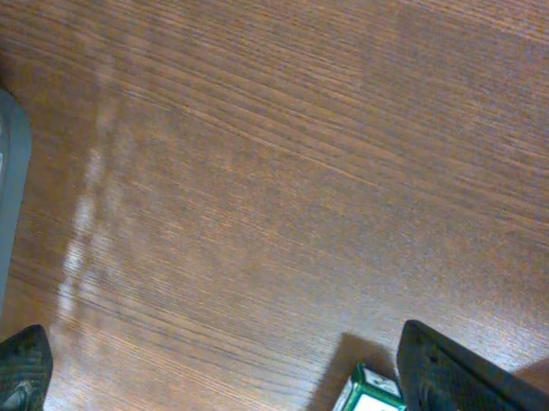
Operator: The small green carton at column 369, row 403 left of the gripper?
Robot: no
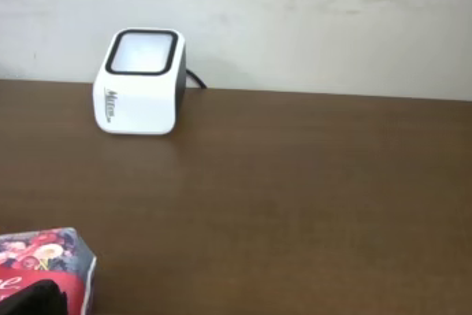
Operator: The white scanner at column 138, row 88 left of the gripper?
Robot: yes
